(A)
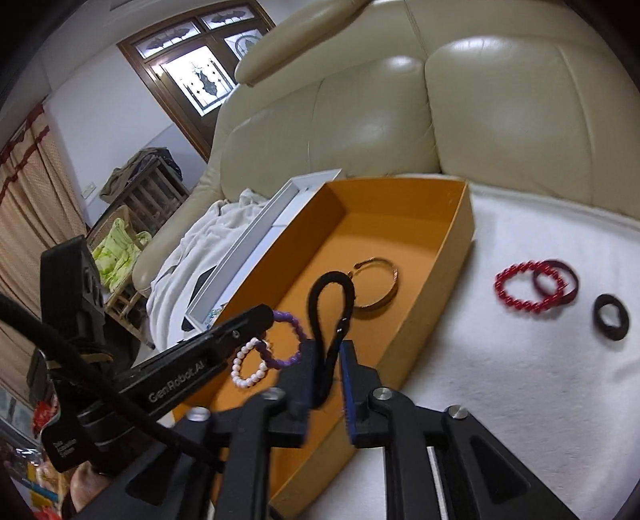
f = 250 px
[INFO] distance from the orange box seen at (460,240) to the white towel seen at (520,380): 5 in
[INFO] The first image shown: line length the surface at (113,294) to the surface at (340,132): 61 in
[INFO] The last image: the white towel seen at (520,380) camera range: 5 in
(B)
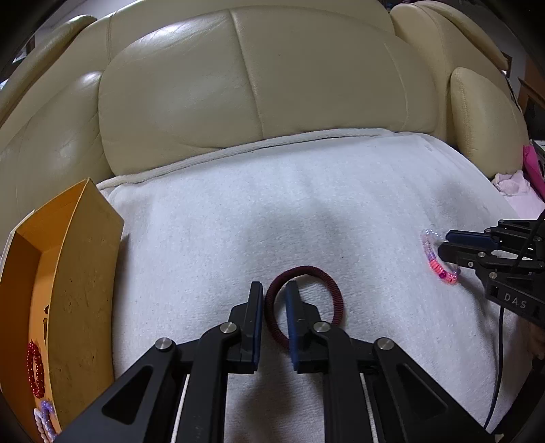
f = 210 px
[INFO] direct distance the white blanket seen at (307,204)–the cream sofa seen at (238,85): 7 in
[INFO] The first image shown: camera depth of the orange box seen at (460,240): 7 in
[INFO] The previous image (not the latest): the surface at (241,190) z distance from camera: 26 in
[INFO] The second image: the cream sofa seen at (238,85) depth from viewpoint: 8 in
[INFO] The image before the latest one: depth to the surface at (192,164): 89 in
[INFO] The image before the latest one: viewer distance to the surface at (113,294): 44 in
